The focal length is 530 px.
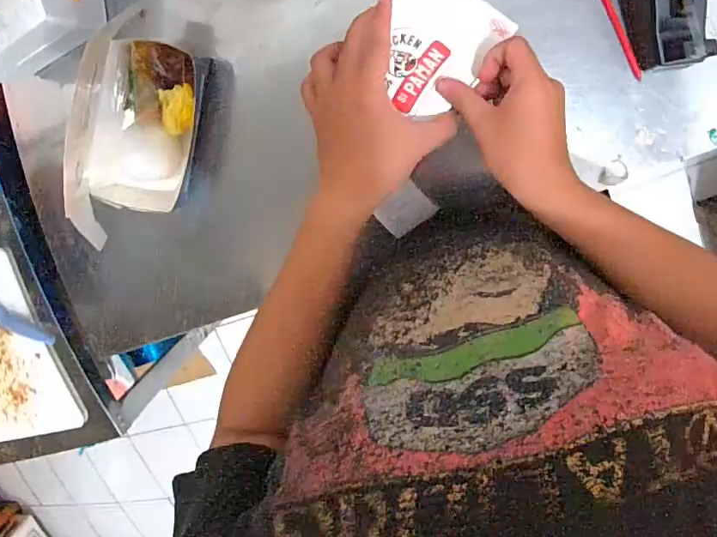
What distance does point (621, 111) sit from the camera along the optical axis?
525mm

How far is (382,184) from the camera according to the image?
1.312 feet

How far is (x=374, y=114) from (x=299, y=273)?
0.447 ft

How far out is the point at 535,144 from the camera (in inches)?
14.16

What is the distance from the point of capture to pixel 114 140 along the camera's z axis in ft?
1.960

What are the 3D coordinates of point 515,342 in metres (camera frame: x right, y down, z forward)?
(0.084, 0.041, 0.277)

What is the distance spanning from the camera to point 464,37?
0.403m

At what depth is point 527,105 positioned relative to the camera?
358 millimetres

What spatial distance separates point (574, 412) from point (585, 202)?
0.190 metres

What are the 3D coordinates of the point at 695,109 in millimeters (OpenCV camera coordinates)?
(387, -180, 503)

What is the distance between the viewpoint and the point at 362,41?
0.401 meters

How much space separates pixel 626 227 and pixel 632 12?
292 mm

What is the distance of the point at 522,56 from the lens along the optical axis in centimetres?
36.0

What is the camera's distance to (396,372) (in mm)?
293

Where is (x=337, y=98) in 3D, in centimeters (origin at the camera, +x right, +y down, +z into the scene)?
(-1.9, -13.4, 40.7)
